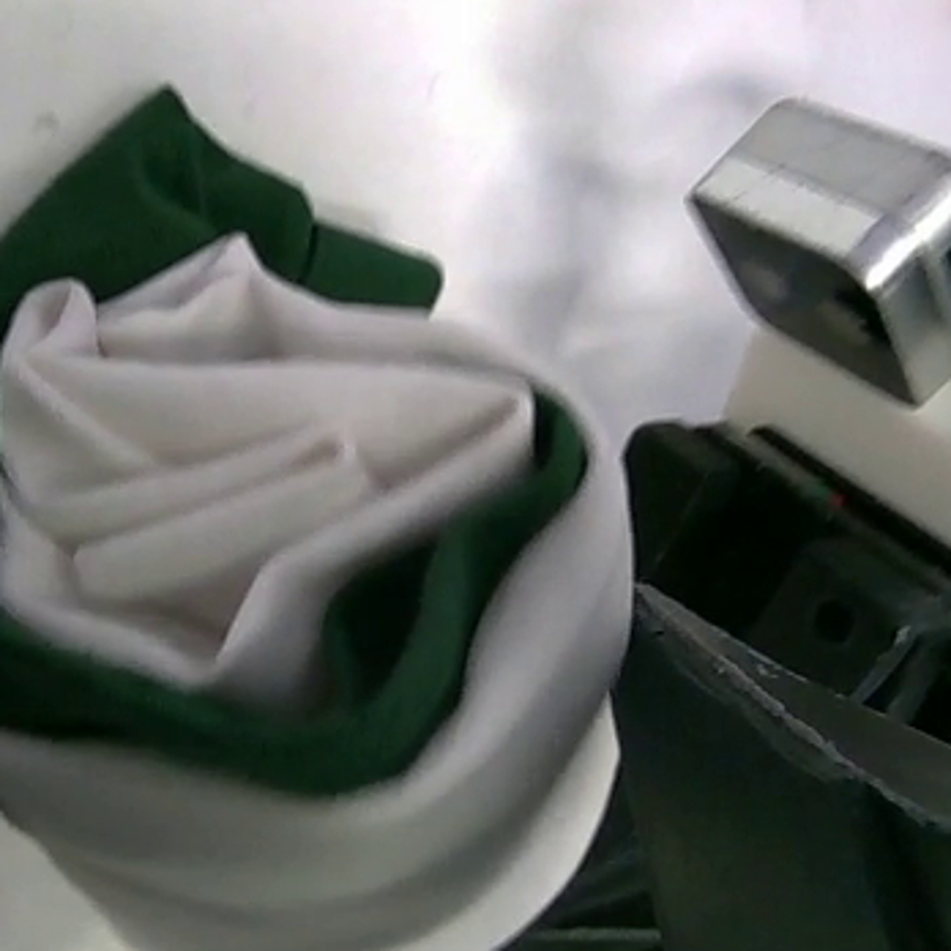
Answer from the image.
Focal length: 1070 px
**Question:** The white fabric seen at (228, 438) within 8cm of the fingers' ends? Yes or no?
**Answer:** Yes.

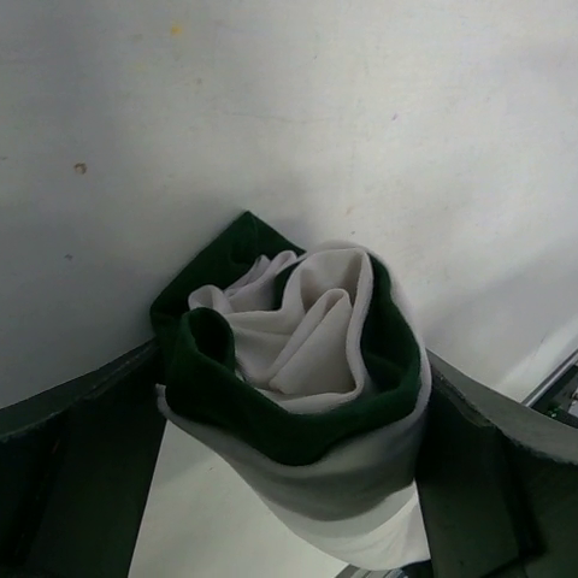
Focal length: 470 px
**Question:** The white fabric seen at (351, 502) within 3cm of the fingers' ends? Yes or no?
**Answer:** No.

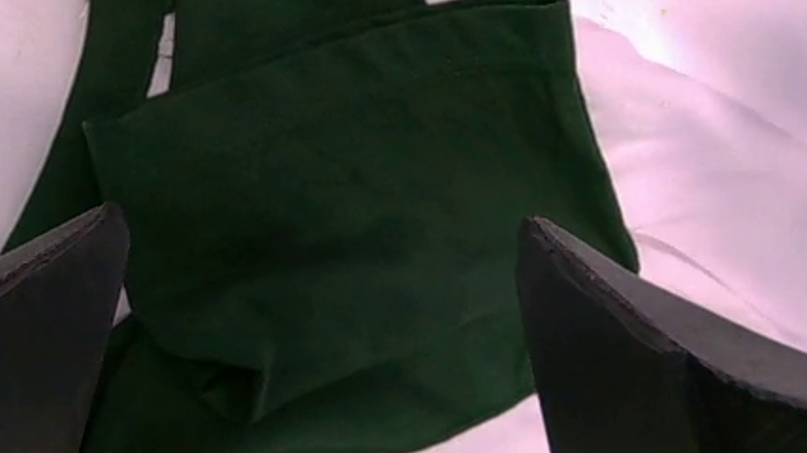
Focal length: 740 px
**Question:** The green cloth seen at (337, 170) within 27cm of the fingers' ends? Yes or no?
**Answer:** Yes.

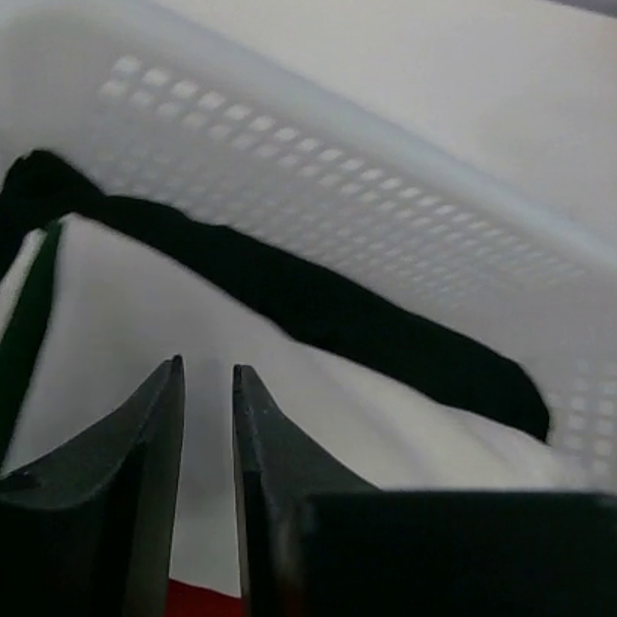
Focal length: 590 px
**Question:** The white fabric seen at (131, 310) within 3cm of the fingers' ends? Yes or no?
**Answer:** No.

